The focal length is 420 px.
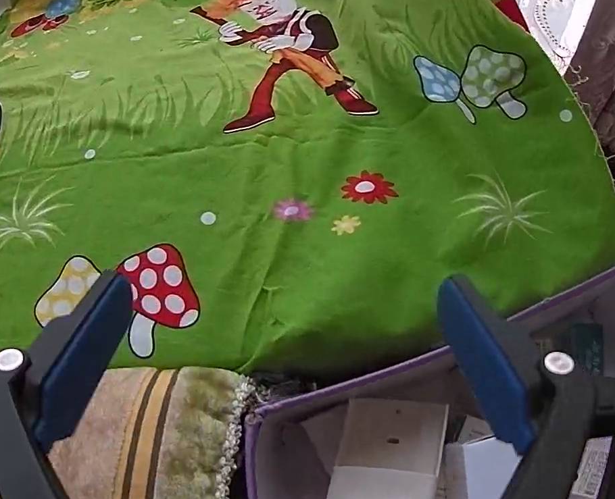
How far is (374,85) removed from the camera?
317 millimetres

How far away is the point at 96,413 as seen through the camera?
159 millimetres

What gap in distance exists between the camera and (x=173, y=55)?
14.04 inches

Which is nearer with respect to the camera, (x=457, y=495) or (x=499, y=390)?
(x=499, y=390)

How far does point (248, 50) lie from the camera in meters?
0.35

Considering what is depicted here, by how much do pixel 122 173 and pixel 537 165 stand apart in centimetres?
30.5

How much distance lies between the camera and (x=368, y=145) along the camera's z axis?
289mm

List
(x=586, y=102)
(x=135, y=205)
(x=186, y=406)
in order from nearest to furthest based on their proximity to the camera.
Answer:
1. (x=186, y=406)
2. (x=135, y=205)
3. (x=586, y=102)

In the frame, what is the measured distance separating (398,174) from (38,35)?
19.08 inches

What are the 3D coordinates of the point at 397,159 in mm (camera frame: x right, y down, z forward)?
(63, -61, 281)

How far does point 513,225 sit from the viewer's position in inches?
9.50

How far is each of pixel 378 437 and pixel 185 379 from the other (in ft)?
0.43

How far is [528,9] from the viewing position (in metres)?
0.68

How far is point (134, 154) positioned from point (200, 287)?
0.13 metres

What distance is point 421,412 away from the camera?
0.26m

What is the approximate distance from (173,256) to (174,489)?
5.79 inches

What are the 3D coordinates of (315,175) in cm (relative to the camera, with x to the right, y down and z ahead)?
(0.5, -5.0, 27.8)

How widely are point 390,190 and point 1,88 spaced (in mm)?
428

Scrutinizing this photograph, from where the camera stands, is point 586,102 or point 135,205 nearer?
point 135,205

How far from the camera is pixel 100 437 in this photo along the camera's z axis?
150 mm

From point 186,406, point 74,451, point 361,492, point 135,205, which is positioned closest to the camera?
point 74,451

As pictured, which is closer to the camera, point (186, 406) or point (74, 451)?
point (74, 451)

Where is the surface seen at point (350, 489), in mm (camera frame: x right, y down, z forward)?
(27, 151, 226)
